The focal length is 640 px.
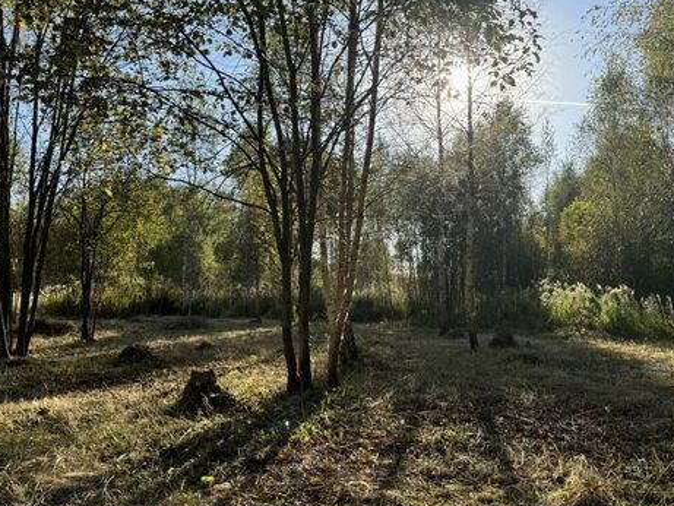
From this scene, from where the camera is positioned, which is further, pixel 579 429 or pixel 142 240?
pixel 142 240

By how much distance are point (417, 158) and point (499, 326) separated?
24.1ft

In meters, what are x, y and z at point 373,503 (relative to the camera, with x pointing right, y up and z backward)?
(0.19, -1.26, -3.22)

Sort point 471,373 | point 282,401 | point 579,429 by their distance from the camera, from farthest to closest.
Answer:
1. point 471,373
2. point 282,401
3. point 579,429

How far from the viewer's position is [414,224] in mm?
18141

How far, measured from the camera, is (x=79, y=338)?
42.6ft

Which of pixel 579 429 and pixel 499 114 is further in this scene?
pixel 499 114

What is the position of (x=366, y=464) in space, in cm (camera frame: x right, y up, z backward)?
(18, -128, -387)

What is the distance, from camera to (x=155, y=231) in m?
14.3

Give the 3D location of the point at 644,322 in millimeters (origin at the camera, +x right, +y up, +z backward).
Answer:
(6332, -1432, -12780)

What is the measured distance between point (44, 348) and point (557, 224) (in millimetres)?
19751

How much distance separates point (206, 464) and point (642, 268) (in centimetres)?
1787

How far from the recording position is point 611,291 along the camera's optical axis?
45.2 feet

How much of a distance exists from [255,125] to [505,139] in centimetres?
1157

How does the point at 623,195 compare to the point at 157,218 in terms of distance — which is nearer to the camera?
the point at 157,218

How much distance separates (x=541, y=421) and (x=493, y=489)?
1709 mm

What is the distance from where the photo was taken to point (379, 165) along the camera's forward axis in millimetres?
8443

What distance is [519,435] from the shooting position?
4.45 metres

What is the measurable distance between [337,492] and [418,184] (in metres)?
9.86

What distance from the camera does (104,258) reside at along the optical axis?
12952 mm

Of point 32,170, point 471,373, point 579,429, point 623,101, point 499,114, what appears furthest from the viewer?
point 623,101

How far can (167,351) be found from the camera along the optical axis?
32.1 ft

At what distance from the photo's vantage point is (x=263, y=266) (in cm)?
2090
